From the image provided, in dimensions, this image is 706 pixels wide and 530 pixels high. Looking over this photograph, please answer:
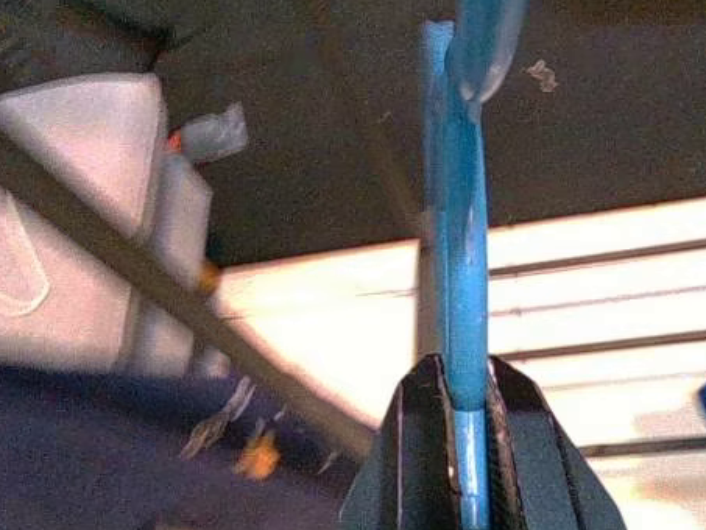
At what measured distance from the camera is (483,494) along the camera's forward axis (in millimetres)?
78

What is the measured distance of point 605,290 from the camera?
2.604ft

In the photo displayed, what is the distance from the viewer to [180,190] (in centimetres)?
86.0

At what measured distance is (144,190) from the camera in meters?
0.75

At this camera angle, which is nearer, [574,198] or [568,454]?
[568,454]

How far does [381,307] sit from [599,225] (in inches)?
12.78

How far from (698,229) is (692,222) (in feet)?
0.05

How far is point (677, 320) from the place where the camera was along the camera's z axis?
0.74 meters

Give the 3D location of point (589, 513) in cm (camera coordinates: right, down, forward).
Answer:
(2.8, 2.9, 7.2)

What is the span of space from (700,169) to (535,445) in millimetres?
896

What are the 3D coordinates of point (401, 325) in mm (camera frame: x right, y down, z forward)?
(68, 84, 880)

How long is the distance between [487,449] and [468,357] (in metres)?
0.01

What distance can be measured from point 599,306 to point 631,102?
1.133 ft

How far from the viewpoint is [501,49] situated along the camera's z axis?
68 millimetres

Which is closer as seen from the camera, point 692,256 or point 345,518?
point 345,518

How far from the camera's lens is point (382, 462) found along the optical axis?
0.258 feet

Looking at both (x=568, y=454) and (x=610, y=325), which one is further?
(x=610, y=325)

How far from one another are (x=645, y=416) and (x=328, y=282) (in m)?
0.48

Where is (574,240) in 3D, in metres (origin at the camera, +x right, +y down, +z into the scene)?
(0.304, -0.034, 0.847)

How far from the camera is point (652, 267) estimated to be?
788 mm

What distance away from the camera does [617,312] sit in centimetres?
77.5
